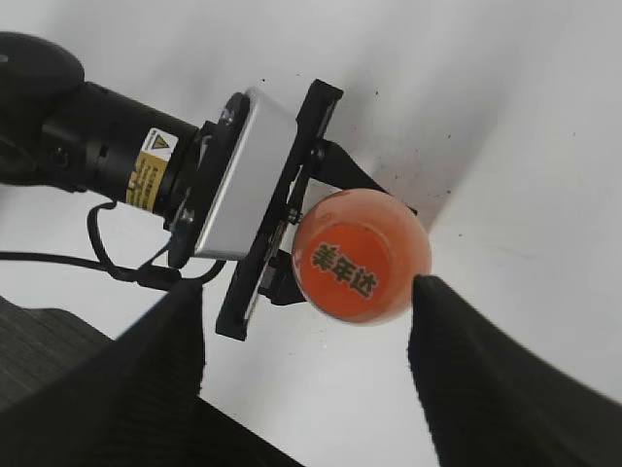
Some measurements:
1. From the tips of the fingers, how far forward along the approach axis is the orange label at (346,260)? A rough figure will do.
0.03 m
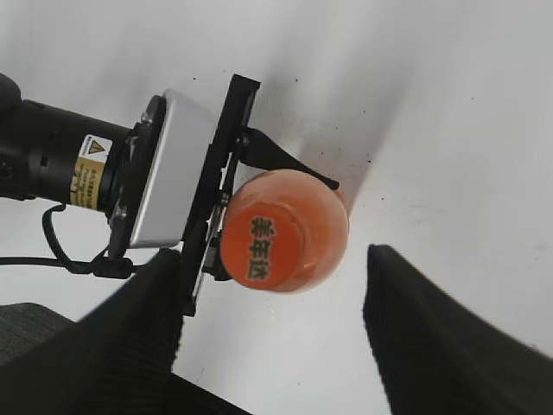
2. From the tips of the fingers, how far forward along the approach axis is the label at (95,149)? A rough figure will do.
0.13 m
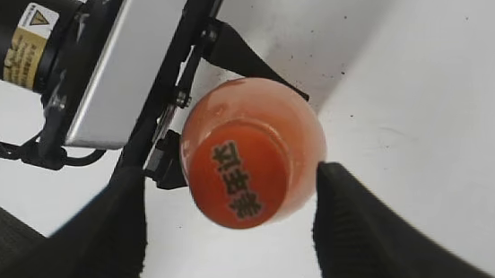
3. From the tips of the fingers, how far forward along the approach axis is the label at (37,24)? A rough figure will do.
0.12 m
